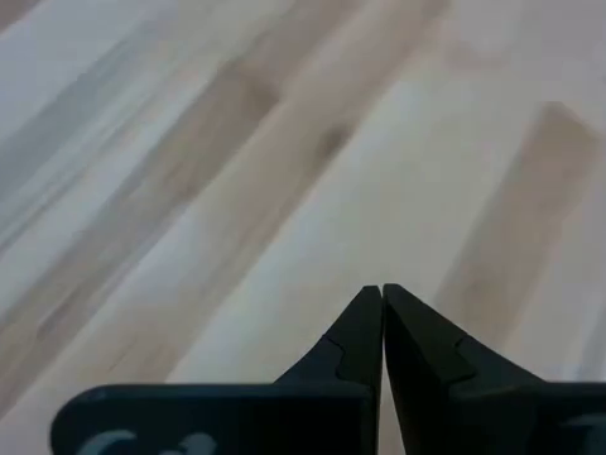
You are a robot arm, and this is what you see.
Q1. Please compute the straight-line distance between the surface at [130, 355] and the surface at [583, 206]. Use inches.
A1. 10.5 in

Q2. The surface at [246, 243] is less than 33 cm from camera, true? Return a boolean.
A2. true

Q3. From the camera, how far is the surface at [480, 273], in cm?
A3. 21.8 cm

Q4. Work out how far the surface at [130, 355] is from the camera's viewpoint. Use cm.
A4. 18.9 cm

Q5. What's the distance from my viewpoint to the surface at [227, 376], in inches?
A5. 7.5 in

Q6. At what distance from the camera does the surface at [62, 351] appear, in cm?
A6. 18.7 cm

